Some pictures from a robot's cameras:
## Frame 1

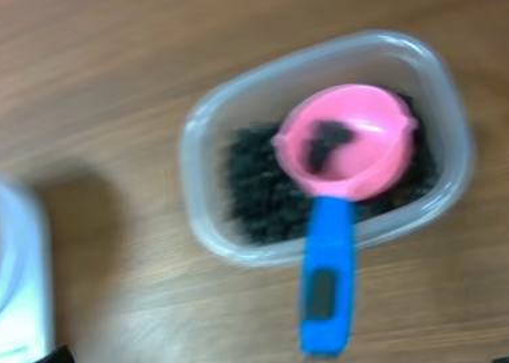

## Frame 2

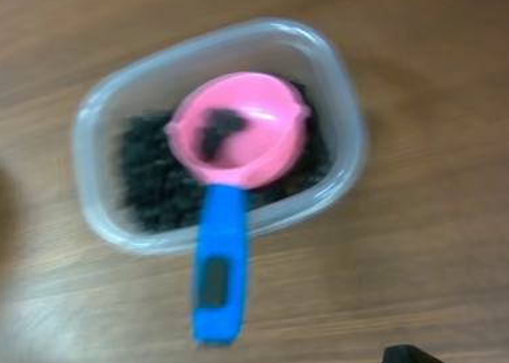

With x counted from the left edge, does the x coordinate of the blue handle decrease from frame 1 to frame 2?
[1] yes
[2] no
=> 1
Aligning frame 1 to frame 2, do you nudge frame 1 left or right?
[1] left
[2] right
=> 1
